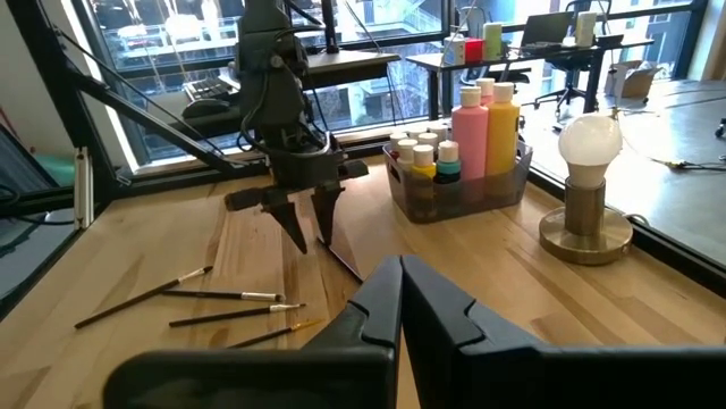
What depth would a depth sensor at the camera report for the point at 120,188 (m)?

0.69

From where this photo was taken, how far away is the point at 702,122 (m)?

3.12

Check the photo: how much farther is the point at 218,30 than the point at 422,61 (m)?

0.69

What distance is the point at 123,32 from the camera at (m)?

3.07

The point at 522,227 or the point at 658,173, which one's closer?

point at 522,227

